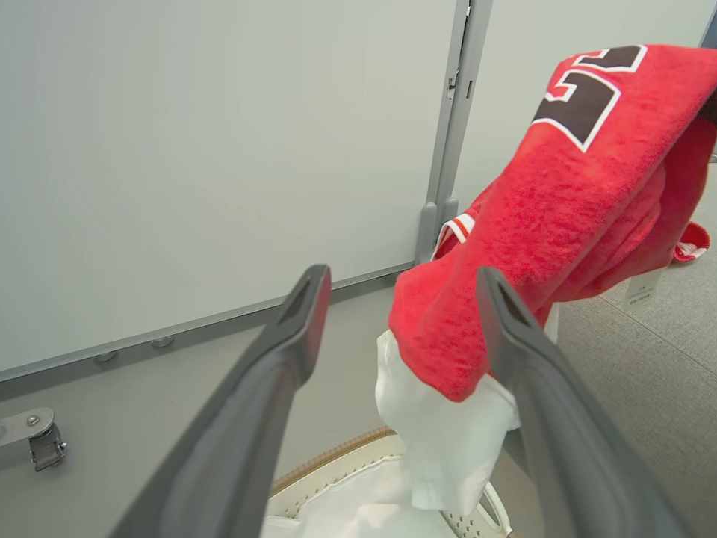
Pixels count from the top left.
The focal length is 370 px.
Prompt: Could you tell me how far apart the surface at column 553, row 465 and the surface at column 28, row 36 really are in mm? Format: JSON
Response: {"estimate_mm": 633}

Prompt: i need the depth for the surface at column 523, row 255
Measure in mm. Format: JSON
Response: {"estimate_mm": 145}

Prompt: Next, the distance between the surface at column 214, row 113 and the surface at column 375, row 81. Measure in mm. Format: JSON
Response: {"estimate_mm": 272}

Prompt: Depth estimate for the surface at column 553, row 465, please. Measure in mm. Format: JSON
Response: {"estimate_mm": 61}

Prompt: Is it the surface at column 595, row 445 or the surface at column 342, row 22 that's closer to the camera? Format: JSON
Response: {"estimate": "surface at column 595, row 445"}

Prompt: Who's farther from the camera here, the surface at column 214, row 113 or the surface at column 28, row 36? Format: JSON
Response: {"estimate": "surface at column 214, row 113"}

